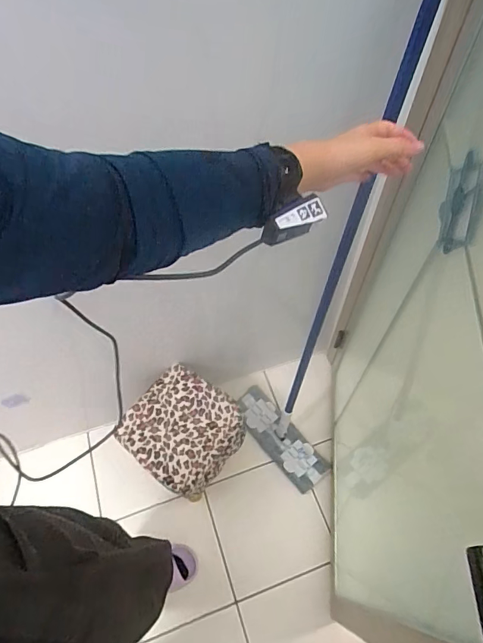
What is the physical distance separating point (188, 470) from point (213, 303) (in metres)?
0.522

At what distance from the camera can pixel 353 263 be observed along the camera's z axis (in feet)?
3.226

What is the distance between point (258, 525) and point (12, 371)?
0.807m

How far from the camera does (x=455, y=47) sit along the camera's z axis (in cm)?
50.5

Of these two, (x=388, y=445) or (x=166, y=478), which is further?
(x=388, y=445)

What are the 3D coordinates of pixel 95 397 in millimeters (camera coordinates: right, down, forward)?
(-410, 213, 1160)

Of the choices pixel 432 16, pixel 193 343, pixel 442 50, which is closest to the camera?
pixel 432 16

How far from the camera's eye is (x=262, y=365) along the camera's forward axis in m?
1.434

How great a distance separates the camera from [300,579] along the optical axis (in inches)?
44.06

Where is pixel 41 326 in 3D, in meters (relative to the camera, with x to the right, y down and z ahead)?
(-0.503, 0.013, 1.042)

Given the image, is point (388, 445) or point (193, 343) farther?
point (193, 343)

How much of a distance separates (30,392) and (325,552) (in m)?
0.908

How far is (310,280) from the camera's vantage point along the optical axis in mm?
1238

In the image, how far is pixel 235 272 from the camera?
48.56 inches

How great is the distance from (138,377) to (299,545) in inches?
29.20

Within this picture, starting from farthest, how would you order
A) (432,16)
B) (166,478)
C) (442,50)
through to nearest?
(166,478) → (442,50) → (432,16)

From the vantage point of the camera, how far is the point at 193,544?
47.30 inches

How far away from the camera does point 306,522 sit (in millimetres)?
1194

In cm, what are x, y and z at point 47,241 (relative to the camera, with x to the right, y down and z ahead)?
(-11.1, -4.6, 23.8)

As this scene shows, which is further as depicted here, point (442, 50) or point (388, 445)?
point (388, 445)

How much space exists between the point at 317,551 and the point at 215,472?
0.366 m

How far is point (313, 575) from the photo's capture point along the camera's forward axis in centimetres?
111.6

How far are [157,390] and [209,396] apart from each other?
147 mm
